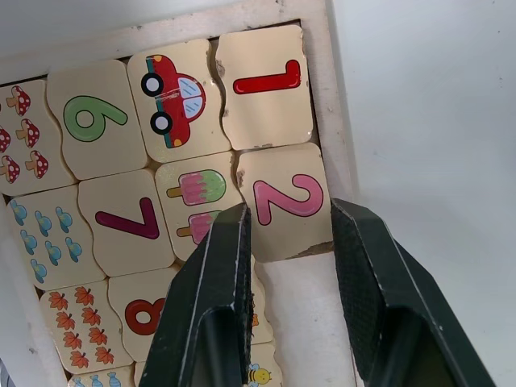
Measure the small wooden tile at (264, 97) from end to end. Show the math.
True size ≈ 3.6 cm
Endpoints: (258, 30), (270, 146)
Size in the image = √((270 - 258)² + (146 - 30)²) = 117 px
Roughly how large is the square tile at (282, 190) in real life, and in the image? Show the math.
True size ≈ 3.6 cm
Endpoints: (275, 149), (295, 255)
Size in the image = √((295 - 275)² + (255 - 149)²) = 108 px
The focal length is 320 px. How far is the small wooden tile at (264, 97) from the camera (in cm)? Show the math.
Depth = focal length · true size / size in the image = 320 · 3.6 / 117 = 9.8 cm
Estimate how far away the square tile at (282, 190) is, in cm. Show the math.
Depth = focal length · true size / size in the image = 320 · 3.6 / 108 = 10.7 cm
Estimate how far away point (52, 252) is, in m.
0.114
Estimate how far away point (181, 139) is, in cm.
10.4
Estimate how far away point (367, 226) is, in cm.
7.7
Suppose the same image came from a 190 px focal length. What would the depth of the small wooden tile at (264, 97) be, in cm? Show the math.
Depth = focal length · true size / size in the image = 190 · 3.6 / 117 = 5.8 cm
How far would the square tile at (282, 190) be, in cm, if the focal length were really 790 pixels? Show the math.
Depth = focal length · true size / size in the image = 790 · 3.6 / 108 = 26.3 cm
